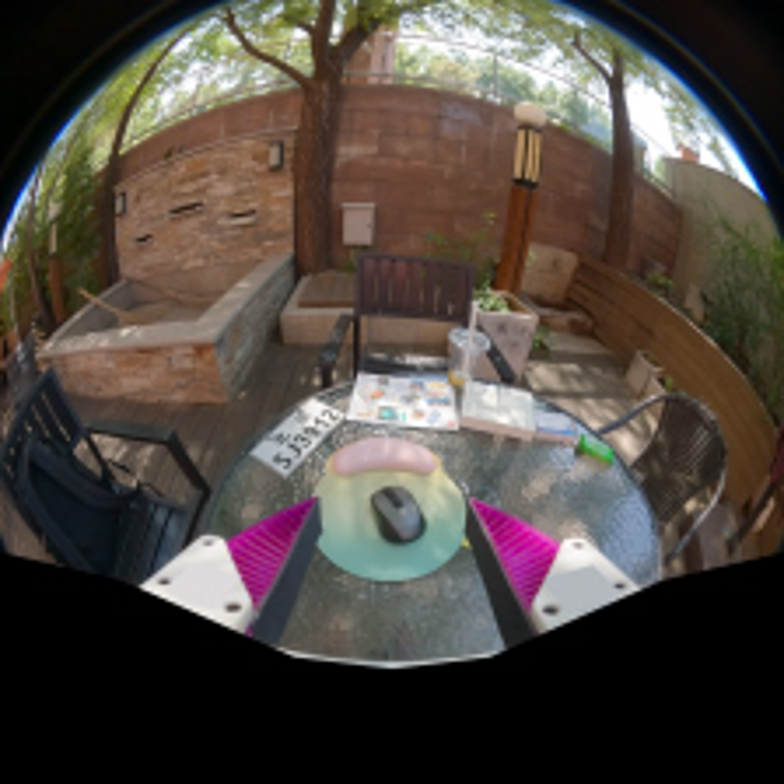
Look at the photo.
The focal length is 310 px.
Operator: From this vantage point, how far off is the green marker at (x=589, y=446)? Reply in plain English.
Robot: Depth: 20.6 inches.
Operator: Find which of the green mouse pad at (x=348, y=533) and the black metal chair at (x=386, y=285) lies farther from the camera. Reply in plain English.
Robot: The black metal chair, by depth.
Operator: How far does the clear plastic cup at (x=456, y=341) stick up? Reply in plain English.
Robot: Its top is 4.4 inches up.
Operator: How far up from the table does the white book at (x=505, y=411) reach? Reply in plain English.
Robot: Its top is 1.2 inches up.
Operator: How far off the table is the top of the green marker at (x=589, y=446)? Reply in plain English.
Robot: It reaches 0.6 inches.
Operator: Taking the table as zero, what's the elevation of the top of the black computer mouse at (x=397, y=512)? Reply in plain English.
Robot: It reaches 1.6 inches.
